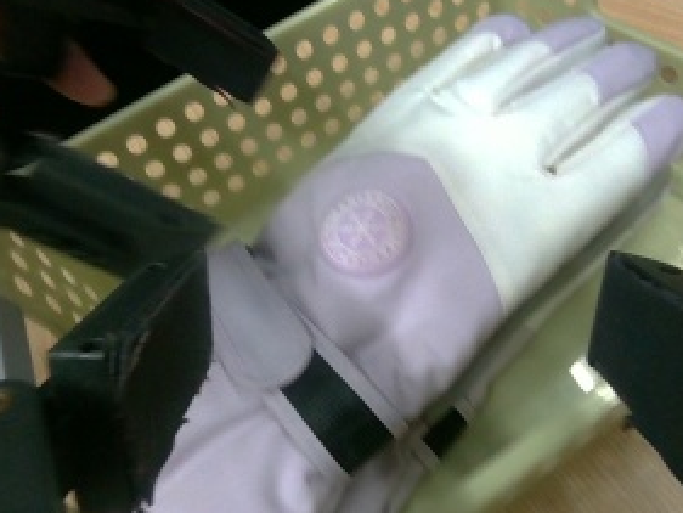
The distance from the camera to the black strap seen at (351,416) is 0.145 meters.
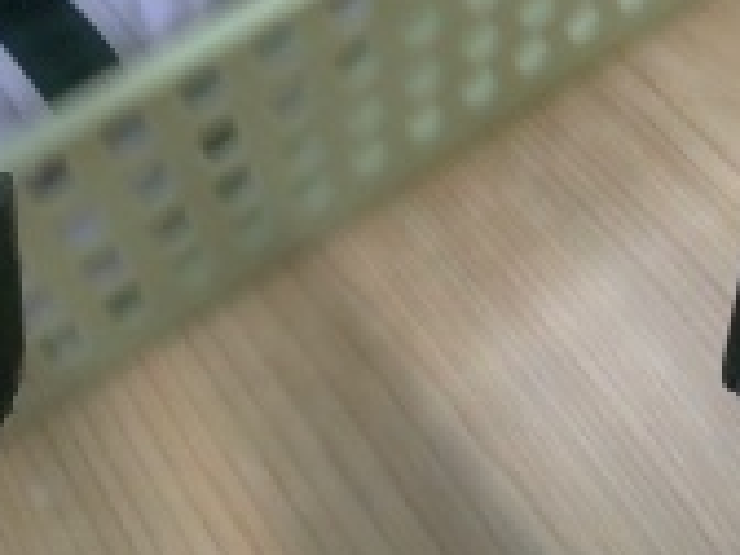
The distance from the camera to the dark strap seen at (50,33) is 0.175 meters.
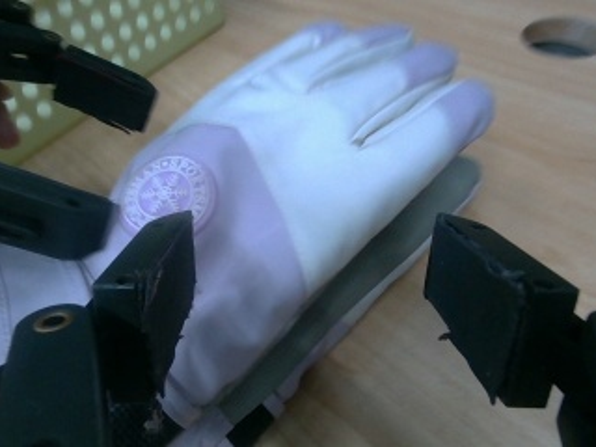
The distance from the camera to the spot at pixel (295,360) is 0.128 meters.
